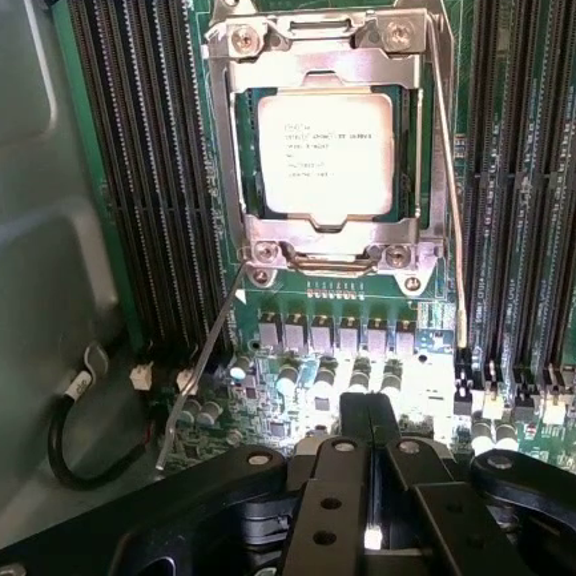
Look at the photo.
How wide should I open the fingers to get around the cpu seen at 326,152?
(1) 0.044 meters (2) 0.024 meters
1
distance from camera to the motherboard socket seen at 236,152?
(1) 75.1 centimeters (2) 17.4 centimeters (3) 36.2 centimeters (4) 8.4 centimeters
2
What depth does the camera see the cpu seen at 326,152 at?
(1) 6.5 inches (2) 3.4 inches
1
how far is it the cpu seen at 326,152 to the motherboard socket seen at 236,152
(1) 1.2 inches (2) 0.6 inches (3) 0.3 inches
1
